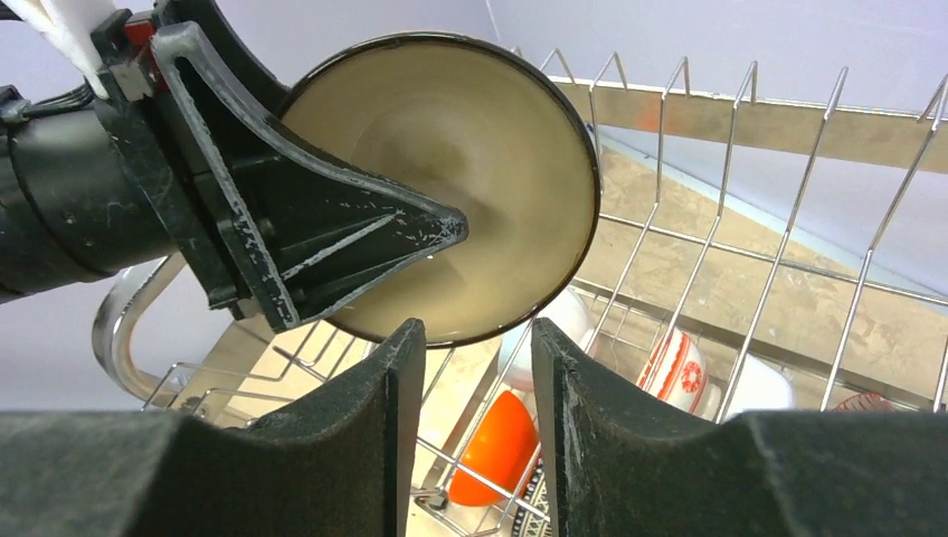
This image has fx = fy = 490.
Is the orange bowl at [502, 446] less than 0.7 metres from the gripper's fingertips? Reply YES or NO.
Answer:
YES.
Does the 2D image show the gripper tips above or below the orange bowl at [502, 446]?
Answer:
Above.
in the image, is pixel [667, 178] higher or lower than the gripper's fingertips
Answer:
Higher.
